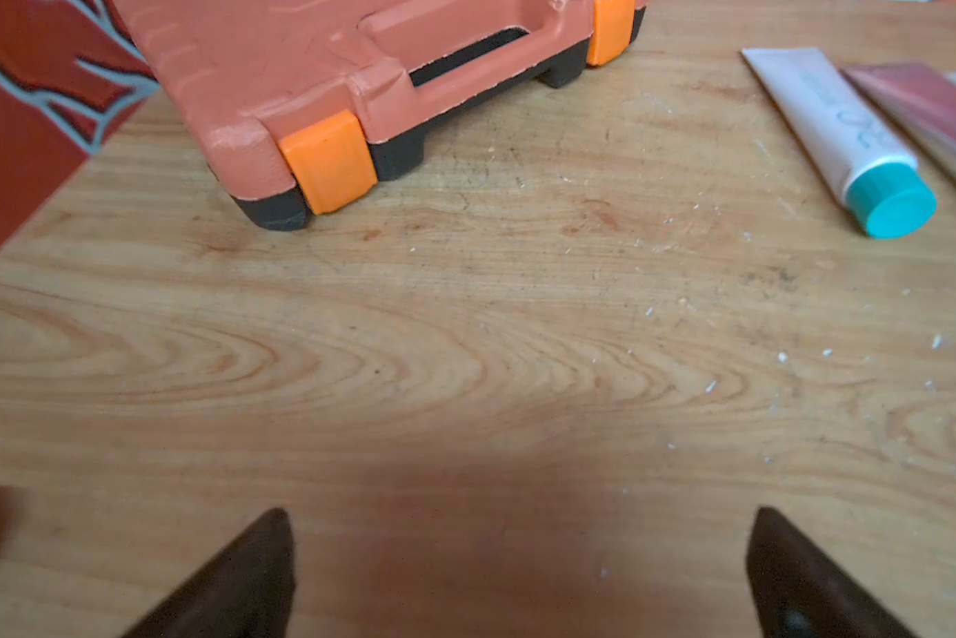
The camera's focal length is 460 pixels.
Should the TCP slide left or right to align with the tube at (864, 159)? right
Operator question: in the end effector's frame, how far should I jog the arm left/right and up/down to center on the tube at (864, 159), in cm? right: 16.3; up: 3.4
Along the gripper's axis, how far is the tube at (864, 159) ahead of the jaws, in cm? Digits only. 15.3
